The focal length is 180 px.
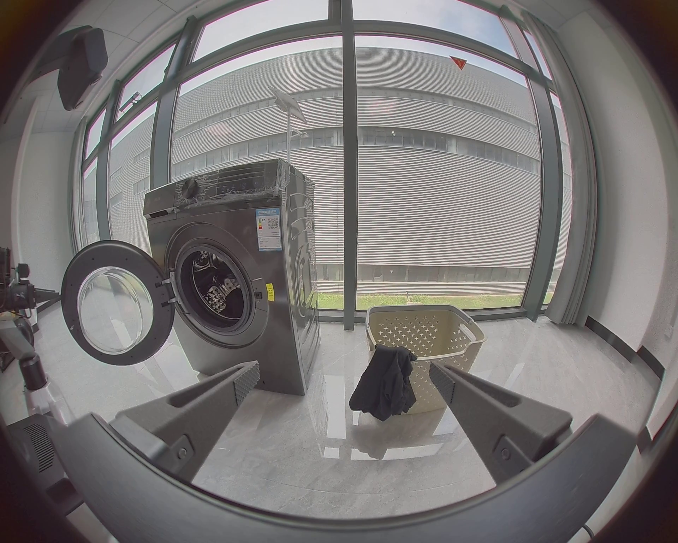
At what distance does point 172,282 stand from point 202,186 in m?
0.389

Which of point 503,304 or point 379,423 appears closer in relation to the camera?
point 379,423

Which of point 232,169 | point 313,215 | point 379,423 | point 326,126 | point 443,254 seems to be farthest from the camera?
point 443,254

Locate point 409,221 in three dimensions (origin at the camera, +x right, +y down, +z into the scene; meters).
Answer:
(0.410, -0.287, 1.008)

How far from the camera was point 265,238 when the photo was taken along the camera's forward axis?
45.7 cm

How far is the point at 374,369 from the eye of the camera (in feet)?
1.504

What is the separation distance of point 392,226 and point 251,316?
0.859 metres

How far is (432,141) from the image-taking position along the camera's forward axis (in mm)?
845

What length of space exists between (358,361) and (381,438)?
0.397 meters

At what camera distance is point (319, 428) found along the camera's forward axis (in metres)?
0.527

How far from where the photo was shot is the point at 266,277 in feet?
1.612

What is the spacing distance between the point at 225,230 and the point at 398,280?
0.980 m

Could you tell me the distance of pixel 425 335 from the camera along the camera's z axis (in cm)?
70.7

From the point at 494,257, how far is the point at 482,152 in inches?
27.45

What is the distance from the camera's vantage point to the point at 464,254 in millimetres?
1041

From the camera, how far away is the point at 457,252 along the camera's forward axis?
1.041m

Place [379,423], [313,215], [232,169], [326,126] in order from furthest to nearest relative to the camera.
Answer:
[326,126], [313,215], [379,423], [232,169]

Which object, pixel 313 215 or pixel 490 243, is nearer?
pixel 313 215

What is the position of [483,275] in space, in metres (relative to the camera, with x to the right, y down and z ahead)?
(1.004, 0.033, 1.078)

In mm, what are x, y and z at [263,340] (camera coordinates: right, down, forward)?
(-250, 229, 563)

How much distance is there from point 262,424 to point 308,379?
253mm

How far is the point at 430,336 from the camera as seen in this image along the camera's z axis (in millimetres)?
707

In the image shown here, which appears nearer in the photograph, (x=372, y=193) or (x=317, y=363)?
(x=317, y=363)
